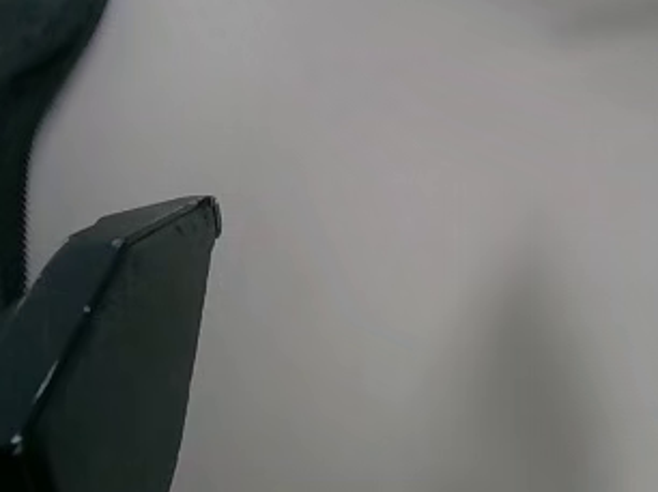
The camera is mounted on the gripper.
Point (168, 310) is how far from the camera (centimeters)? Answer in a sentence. From where the picture was taken, point (168, 310) is about 8.8 cm away.
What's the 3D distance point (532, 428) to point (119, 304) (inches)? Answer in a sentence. The real-world distance between point (532, 428) and point (119, 304) is approximately 4.0 in.
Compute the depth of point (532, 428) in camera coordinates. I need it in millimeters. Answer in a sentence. Point (532, 428) lies at roughly 156 mm from the camera.
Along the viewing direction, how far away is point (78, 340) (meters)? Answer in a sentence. In this image, the depth of point (78, 340) is roughly 0.068 m.
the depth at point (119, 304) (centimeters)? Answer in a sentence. Point (119, 304) has a depth from the camera of 7.4 cm.
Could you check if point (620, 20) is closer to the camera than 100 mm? No
